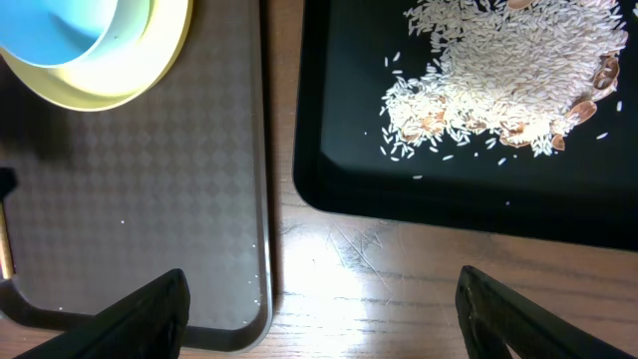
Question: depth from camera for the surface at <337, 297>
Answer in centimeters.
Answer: Roughly 26.6 centimeters.

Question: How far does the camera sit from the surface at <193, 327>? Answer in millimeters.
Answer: It's 296 millimeters away.

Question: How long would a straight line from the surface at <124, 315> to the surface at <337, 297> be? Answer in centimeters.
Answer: Straight line: 21.9 centimeters.

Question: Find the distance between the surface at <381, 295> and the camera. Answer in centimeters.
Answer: I'd estimate 25.9 centimeters.

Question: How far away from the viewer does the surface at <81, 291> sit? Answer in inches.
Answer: Approximately 12.3 inches.

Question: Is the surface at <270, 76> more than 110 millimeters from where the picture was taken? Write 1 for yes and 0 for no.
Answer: 1

